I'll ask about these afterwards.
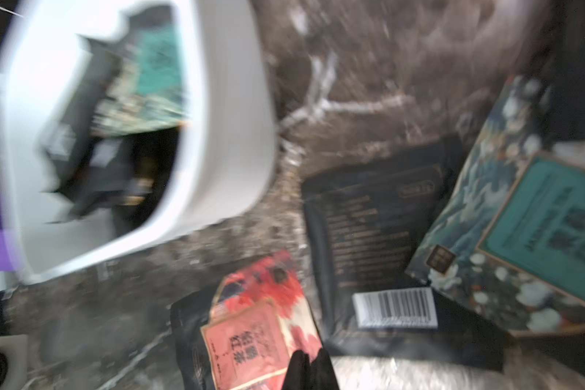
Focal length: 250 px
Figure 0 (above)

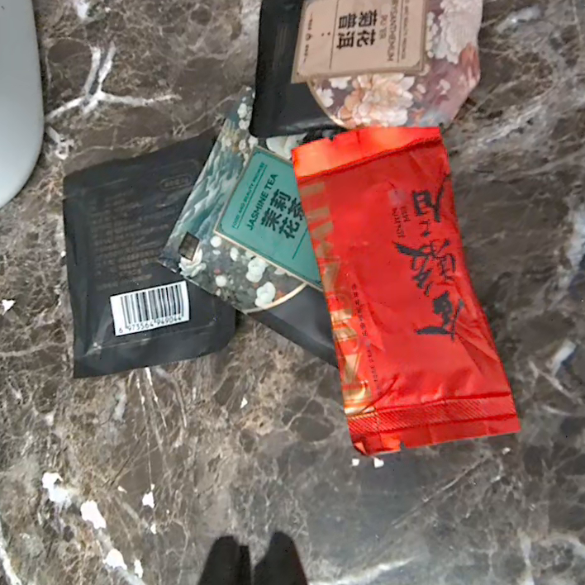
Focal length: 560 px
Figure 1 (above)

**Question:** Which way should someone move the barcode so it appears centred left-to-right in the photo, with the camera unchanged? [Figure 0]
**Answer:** Left

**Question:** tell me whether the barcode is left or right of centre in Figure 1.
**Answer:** Left

